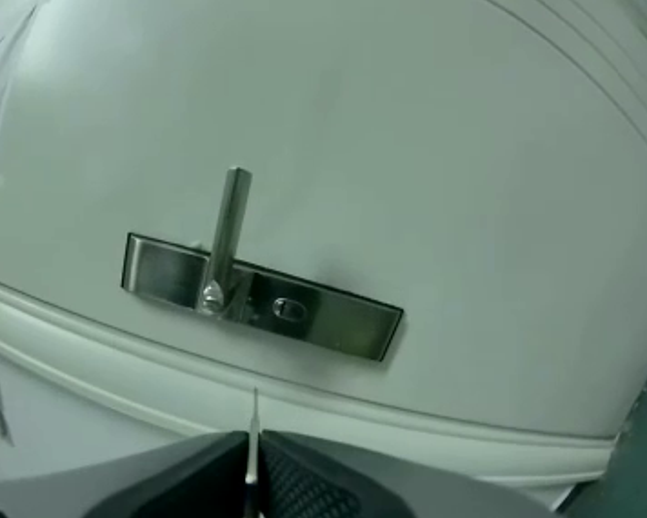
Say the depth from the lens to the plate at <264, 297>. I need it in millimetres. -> It's about 284 mm away.
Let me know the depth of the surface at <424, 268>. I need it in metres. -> The depth is 0.317 m.
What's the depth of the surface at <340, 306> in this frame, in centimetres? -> It's roughly 29.9 cm from the lens.
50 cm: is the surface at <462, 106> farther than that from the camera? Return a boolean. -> False
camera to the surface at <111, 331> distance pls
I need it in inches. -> Roughly 10.7 in from the viewpoint.
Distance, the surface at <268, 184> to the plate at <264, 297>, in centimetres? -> I get 11.9 cm.
